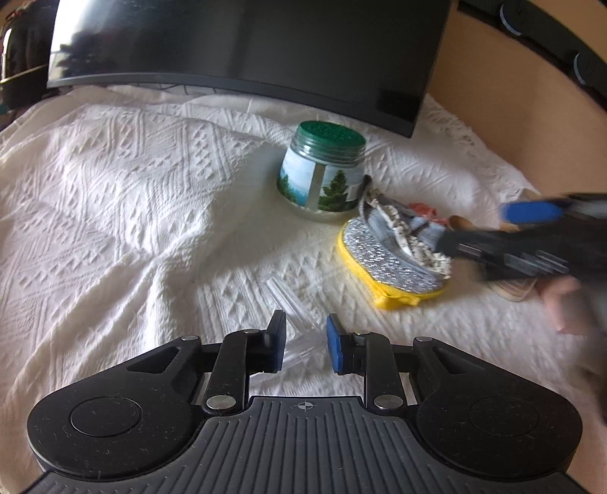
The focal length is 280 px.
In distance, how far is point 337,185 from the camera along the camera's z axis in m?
0.240

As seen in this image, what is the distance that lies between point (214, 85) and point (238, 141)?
5.19 inches

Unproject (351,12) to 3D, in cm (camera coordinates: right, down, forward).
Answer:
(5.3, -26.1, 22.3)

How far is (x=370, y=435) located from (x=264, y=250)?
0.606ft

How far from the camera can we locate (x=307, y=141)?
0.759ft

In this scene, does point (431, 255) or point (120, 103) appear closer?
point (431, 255)

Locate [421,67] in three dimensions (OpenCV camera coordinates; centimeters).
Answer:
(12.7, -19.7, 23.6)

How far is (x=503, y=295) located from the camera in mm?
240

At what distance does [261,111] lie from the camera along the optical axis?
0.330m

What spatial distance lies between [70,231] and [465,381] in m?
0.287

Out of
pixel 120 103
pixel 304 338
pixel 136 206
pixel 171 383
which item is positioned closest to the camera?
pixel 171 383

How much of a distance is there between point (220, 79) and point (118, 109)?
138 mm

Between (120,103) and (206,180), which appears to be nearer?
(206,180)

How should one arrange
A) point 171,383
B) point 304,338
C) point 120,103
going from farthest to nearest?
point 120,103 → point 304,338 → point 171,383

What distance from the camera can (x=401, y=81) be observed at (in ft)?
0.826

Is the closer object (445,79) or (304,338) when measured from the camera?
(304,338)

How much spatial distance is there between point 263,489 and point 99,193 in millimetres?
272

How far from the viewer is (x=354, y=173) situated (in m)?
0.241

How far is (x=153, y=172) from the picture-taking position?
21.9 cm

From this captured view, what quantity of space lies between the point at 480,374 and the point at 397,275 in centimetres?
14.8

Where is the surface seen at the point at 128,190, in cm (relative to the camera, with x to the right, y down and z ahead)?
(-15.3, -5.3, 20.9)

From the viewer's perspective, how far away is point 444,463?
3.9 cm

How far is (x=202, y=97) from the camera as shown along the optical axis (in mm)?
336
